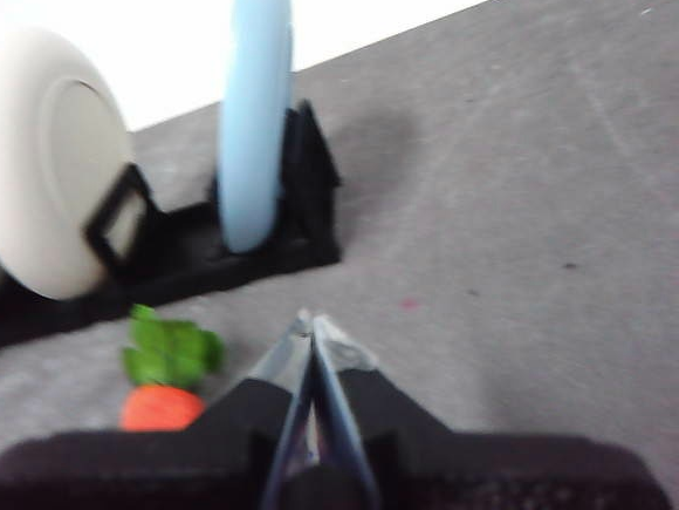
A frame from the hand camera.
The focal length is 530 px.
Q: For a student exercise: find the displacement, in the gripper frame, from the fingertips to the carrot at column 159, row 403.
A: Left: 7.8 centimetres; down: 11.0 centimetres; forward: 10.5 centimetres.
